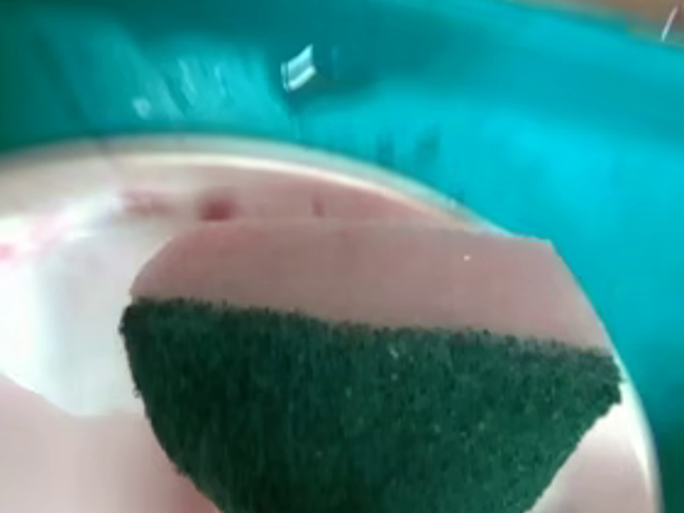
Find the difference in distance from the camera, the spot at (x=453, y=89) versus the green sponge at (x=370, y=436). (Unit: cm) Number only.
6
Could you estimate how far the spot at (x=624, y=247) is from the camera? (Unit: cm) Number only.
16
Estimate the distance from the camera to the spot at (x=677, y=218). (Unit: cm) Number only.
16
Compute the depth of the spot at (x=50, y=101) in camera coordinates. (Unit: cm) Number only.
12
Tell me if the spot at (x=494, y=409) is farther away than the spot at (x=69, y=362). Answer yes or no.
no
